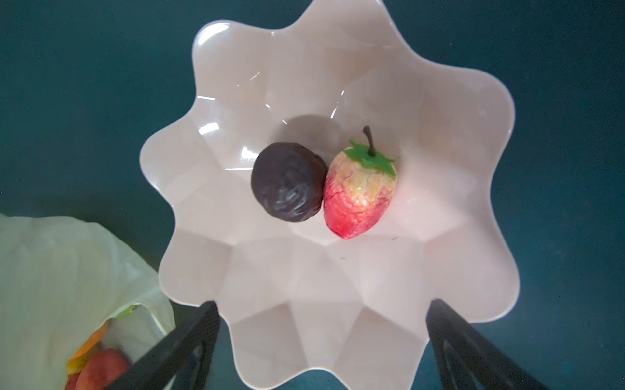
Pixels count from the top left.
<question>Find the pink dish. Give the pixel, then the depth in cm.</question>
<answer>(338, 303), 18 centimeters</answer>
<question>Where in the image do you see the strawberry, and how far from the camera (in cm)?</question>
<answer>(358, 196), 14 centimeters</answer>
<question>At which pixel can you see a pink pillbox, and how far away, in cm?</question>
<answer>No pink pillbox in view, so I can't say.</answer>
